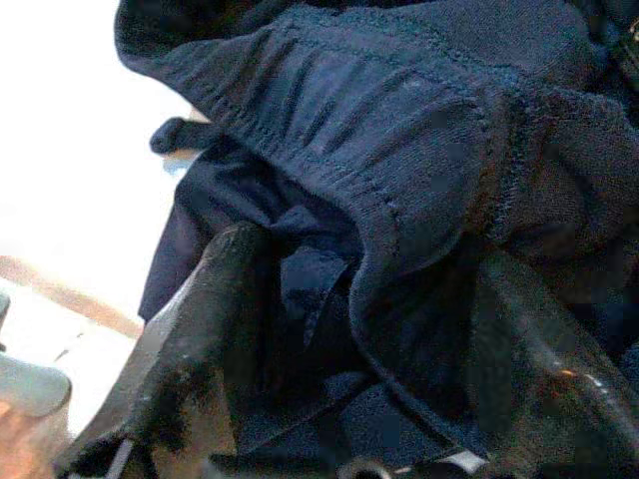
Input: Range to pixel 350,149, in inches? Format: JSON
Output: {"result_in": 3.1}
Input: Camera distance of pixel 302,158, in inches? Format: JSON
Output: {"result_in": 3.3}
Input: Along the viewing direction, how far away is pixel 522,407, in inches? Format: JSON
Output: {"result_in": 2.5}
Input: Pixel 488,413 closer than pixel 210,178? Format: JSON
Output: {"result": true}
